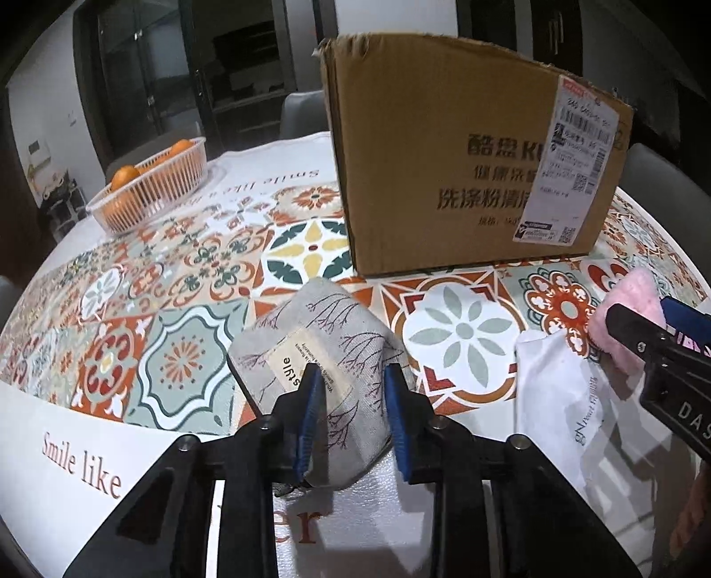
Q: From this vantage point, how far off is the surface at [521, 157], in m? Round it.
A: 0.12 m
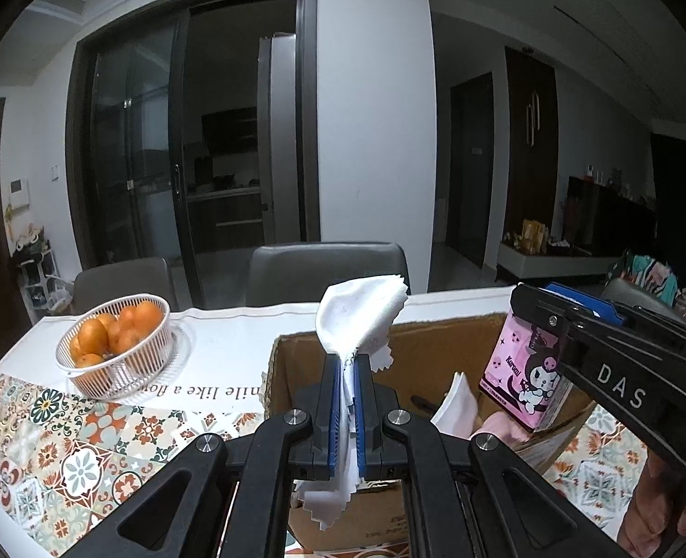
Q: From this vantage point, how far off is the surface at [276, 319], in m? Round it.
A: 0.55 m
